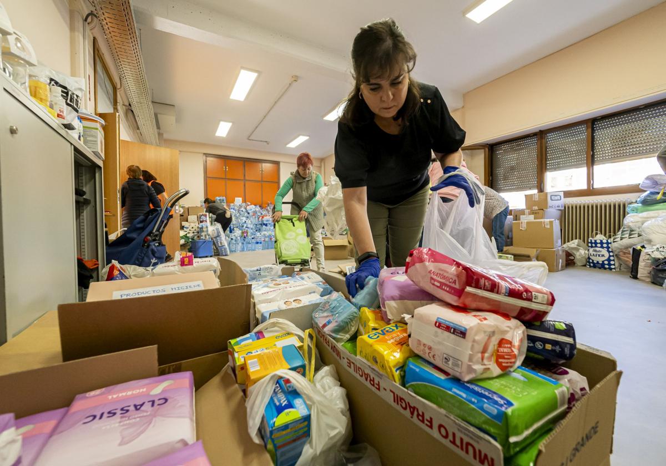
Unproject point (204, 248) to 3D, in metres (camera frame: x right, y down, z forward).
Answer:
(-2.25, 0.28, 4.77)

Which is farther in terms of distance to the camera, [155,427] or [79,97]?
[79,97]

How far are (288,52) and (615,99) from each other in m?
4.20

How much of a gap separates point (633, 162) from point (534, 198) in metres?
1.20

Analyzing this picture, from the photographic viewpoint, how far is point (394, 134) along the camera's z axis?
42.5 inches

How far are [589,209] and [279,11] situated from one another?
4.85 m

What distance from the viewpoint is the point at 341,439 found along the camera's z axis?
56cm

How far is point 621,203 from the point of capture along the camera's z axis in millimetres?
3607

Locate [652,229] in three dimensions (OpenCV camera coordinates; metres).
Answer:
(3.17, -0.04, 2.70)

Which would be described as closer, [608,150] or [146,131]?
[608,150]

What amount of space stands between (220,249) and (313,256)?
202cm

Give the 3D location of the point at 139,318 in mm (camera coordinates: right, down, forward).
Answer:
(-460, 202, 645)

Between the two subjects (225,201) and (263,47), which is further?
(225,201)

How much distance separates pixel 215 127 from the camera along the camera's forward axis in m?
6.54

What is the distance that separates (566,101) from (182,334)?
531 cm

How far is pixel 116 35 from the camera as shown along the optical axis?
8.97 feet

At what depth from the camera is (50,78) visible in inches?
45.9

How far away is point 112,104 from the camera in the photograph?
12.4ft

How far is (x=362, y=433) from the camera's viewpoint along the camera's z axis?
60cm

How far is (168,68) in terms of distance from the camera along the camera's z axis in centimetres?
401

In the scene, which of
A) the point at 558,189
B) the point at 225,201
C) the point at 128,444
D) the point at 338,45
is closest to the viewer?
the point at 128,444

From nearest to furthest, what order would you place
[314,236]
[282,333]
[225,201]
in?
[282,333] < [314,236] < [225,201]

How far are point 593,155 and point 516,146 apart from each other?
1.10 meters
